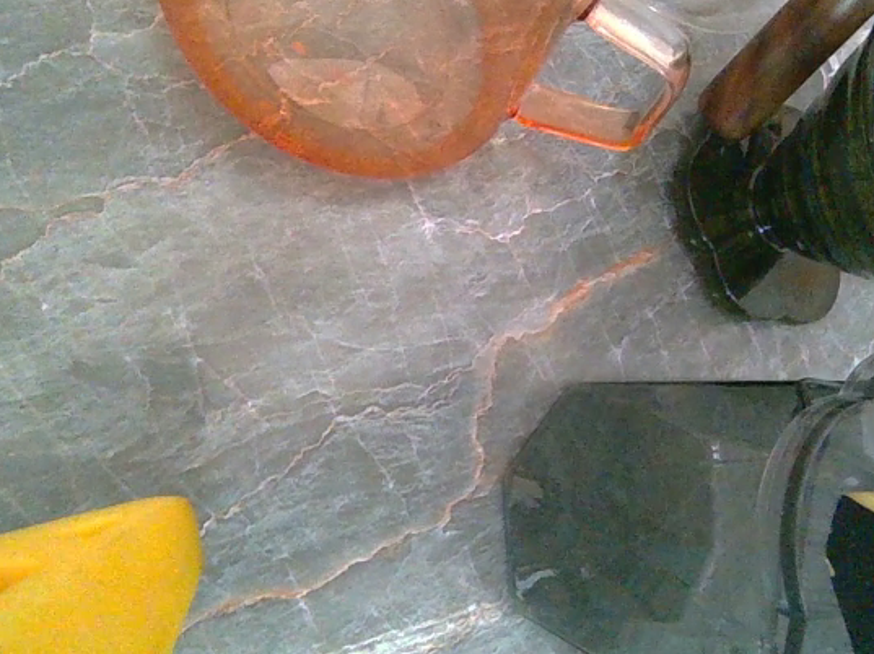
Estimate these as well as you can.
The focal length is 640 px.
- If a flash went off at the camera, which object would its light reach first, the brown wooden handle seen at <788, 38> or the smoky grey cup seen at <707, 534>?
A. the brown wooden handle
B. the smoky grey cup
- B
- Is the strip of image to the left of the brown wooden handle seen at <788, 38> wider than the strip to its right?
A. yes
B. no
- A
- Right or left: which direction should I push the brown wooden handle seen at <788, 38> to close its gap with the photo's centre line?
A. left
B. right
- A
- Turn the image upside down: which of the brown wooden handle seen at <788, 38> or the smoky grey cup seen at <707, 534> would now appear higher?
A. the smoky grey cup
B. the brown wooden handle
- A
